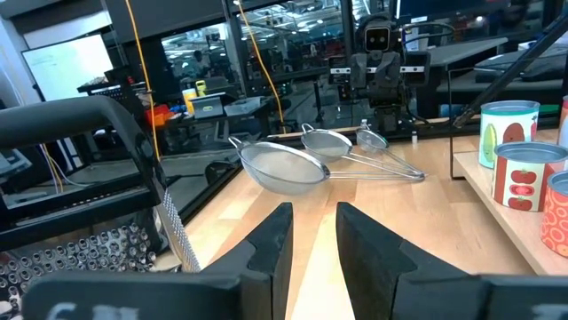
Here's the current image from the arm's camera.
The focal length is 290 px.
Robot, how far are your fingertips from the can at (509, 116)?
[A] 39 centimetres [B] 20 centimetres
[A]
